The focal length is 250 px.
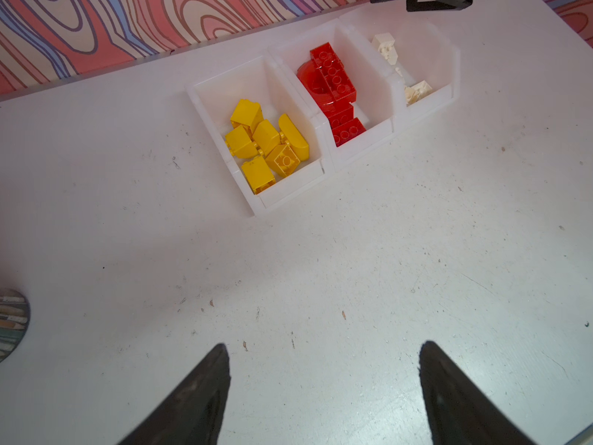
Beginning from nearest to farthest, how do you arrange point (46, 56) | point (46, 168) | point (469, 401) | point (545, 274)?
1. point (469, 401)
2. point (545, 274)
3. point (46, 168)
4. point (46, 56)

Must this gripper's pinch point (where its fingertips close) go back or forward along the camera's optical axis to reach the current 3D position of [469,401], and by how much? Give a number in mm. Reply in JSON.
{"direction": "back", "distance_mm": 32}

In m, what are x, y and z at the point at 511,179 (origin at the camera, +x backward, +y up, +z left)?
(-0.351, 0.062, -0.332)

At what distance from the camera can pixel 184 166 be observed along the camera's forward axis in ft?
1.27

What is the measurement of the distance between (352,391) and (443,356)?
24.7 cm

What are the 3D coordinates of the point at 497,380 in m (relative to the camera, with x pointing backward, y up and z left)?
(-0.276, -0.175, -0.239)

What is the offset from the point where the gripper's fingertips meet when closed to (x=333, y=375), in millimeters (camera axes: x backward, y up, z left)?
(-196, -117, -35)

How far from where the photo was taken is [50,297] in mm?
338

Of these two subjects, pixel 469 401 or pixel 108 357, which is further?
pixel 108 357

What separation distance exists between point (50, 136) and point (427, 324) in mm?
598

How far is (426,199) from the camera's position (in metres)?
0.35

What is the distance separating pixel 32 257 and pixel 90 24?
34.3 cm

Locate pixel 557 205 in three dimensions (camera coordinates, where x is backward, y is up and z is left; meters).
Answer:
(-0.335, 0.024, -0.393)

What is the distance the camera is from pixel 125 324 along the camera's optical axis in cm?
32.3

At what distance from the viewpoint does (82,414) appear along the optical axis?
0.30m

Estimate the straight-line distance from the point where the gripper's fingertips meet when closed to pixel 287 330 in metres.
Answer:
0.23

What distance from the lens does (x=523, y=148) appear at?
0.37 m

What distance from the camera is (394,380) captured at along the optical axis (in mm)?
284

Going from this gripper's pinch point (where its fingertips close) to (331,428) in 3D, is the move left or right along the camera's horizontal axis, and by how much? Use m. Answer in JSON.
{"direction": "right", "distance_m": 0.031}

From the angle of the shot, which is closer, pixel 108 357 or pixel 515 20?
pixel 108 357

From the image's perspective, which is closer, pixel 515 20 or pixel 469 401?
pixel 469 401

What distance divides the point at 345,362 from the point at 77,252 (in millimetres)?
367

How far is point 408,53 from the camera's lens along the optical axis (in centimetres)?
40.6

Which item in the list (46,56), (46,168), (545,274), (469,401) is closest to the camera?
(469,401)

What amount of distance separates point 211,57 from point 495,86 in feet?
1.67

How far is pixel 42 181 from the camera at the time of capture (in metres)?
0.39

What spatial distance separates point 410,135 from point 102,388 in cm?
50.8
